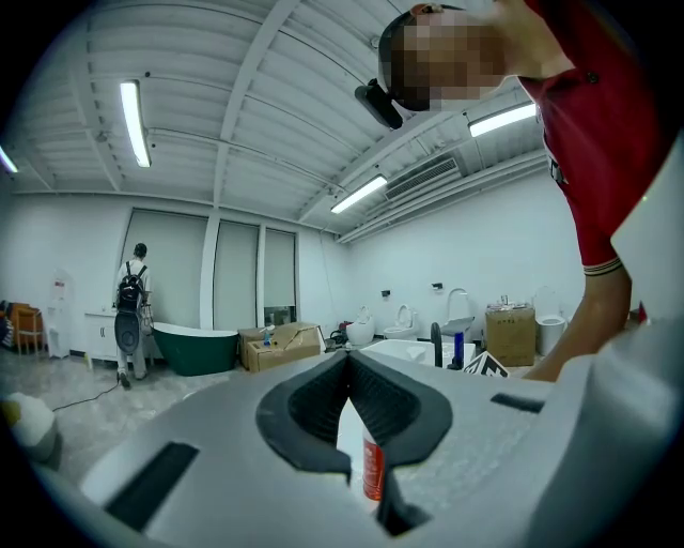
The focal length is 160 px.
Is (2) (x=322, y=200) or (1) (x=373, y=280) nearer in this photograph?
(2) (x=322, y=200)

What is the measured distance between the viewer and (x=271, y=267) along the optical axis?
3.335 meters

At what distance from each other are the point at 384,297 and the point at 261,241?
3.018 meters

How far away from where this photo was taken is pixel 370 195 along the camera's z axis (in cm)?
307.1

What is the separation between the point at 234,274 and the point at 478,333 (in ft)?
14.952

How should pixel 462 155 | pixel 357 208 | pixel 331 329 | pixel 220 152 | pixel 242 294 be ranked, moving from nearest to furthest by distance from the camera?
pixel 220 152 < pixel 462 155 < pixel 242 294 < pixel 357 208 < pixel 331 329

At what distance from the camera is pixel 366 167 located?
83.42 inches

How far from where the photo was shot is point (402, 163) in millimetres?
2211

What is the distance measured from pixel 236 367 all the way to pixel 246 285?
5.115 ft

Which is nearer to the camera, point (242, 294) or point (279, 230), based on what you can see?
point (242, 294)

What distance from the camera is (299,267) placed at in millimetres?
3663

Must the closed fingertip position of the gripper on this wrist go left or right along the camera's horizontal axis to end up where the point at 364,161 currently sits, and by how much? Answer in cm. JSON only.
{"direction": "right", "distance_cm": 30.3}

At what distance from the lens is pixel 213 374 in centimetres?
167.5

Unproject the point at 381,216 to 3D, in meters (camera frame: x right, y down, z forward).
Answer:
(0.824, -1.228, 3.352)

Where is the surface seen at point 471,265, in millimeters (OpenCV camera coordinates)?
(2225, -125, 2360)

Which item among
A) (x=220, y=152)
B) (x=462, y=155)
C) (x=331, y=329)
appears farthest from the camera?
(x=331, y=329)

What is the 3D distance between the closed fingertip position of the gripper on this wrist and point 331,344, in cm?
258.6

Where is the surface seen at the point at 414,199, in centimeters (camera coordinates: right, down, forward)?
(137.0, -142.1, 281.3)

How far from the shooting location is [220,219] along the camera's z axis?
2747mm

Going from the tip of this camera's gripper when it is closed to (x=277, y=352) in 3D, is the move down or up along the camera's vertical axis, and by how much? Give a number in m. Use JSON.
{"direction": "down", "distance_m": 0.817}

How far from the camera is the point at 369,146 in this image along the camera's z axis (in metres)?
1.922

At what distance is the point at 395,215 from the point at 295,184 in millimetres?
2090

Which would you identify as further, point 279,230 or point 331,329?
point 331,329

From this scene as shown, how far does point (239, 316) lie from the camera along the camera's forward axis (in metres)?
2.757

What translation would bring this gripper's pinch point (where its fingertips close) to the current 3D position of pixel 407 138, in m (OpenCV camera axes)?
(0.794, -1.726, 1.472)

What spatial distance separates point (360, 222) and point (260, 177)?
263.7 cm

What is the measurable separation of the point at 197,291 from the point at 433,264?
4.470 meters
